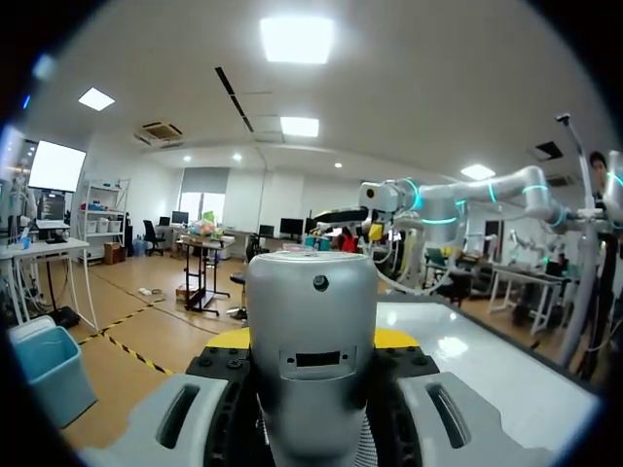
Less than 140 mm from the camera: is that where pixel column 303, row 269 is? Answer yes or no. Yes.
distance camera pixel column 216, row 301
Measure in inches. 89.4 in.
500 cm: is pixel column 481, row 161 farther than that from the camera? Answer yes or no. No.
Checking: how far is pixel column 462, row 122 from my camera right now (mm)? 1874 mm.
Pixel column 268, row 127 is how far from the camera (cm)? 304.0 cm.
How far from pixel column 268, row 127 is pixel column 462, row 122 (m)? 3.010 m.
